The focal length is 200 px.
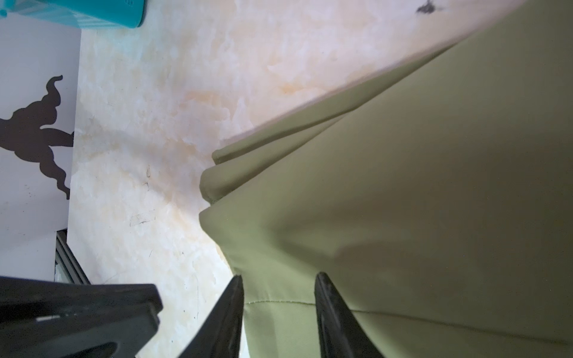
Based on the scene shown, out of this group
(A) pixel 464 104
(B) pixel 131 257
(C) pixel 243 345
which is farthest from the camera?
(B) pixel 131 257

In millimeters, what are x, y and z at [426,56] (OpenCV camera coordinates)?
(77, -58, 106)

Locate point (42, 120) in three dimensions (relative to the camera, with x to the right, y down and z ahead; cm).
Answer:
(-49.3, -10.3, 41.4)

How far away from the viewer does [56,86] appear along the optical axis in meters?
0.410

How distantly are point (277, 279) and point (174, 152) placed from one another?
0.175 m

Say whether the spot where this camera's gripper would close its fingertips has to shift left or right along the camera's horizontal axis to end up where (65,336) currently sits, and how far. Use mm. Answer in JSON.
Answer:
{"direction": "left", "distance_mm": 89}

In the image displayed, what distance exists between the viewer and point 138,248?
27.4 cm

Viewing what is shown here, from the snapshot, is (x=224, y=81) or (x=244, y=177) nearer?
(x=244, y=177)

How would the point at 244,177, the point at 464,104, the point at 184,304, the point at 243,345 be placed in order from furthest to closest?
the point at 184,304 → the point at 243,345 → the point at 244,177 → the point at 464,104

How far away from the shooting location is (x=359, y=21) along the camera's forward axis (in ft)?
0.406

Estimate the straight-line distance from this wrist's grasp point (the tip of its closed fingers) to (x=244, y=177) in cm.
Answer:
7.9

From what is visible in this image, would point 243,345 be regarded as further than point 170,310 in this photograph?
No

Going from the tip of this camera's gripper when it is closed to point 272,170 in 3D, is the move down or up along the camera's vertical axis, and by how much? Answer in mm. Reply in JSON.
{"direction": "up", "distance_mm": 53}

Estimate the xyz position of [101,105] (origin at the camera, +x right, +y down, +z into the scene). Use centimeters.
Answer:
(-30.2, -10.9, 33.7)

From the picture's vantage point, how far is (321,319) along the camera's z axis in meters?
0.086

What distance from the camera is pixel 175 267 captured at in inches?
9.00

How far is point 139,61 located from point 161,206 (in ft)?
0.600

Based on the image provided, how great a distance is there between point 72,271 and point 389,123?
632 mm

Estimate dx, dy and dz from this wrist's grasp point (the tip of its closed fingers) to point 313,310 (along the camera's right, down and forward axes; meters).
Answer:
(0.019, 0.024, 0.023)

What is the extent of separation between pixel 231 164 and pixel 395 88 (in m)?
0.117

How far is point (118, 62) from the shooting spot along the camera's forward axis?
0.301 meters

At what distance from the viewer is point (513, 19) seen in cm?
8.6

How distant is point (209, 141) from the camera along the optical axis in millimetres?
195

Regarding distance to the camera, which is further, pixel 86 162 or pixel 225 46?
pixel 86 162

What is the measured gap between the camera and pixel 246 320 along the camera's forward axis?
146 mm

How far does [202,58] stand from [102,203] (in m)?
0.308

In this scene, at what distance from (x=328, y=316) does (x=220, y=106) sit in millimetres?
173
